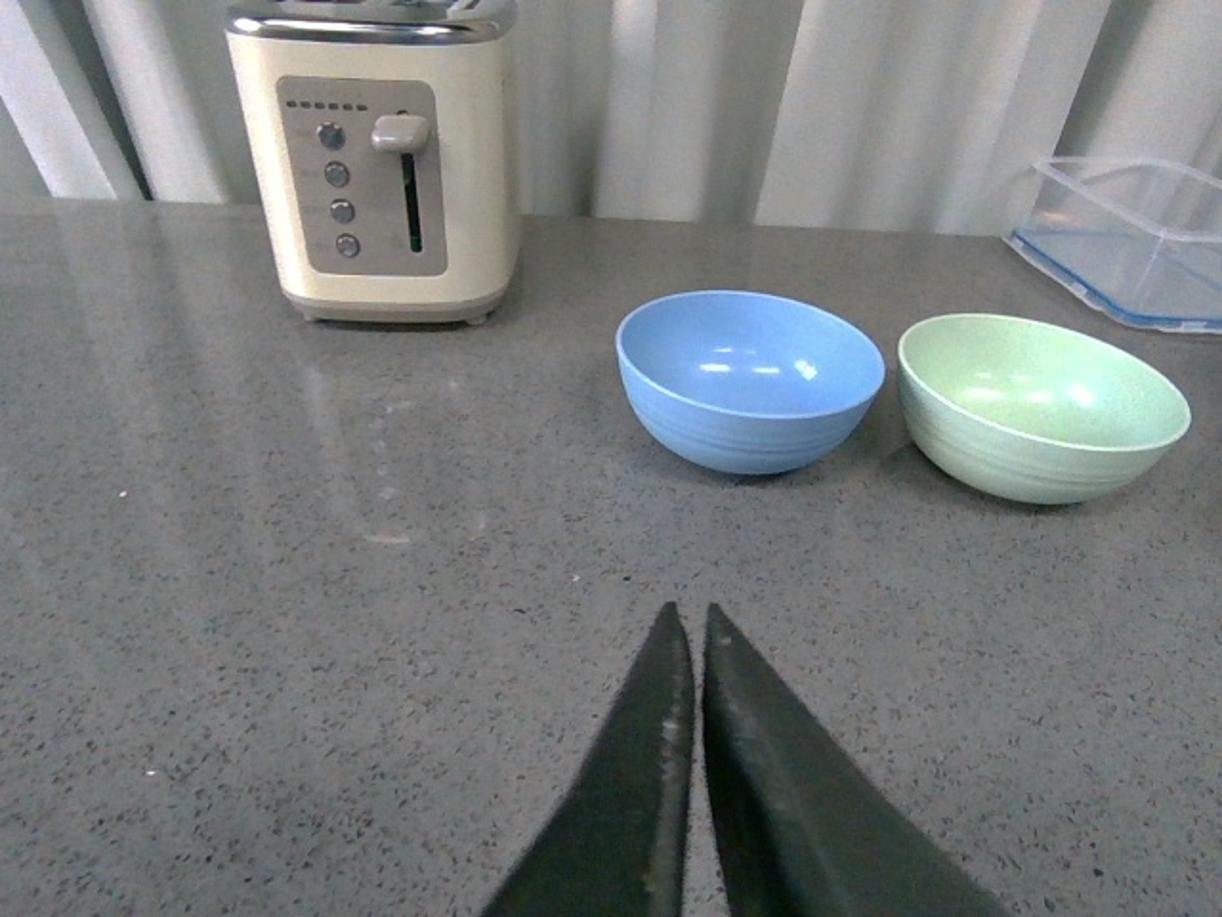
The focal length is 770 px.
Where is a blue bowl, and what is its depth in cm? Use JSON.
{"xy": [749, 383], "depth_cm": 42.9}
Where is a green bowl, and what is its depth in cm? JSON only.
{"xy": [1033, 411], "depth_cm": 41.7}
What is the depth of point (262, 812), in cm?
23.2
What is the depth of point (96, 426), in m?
0.40
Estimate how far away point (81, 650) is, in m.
0.28
